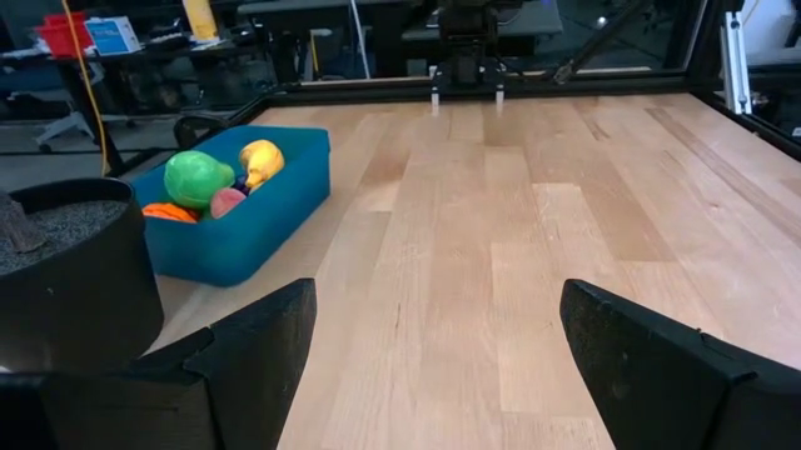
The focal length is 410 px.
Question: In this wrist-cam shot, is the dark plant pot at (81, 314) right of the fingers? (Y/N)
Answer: N

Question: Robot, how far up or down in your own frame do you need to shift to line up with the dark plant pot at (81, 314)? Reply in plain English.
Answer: To line the gripper up with the dark plant pot at (81, 314) in its own frame, it must move 75 mm down.

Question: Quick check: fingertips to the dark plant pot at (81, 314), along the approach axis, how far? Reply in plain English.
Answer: Only counting the approach direction, the dark plant pot at (81, 314) is forward of the fingertip plane by 112 mm.

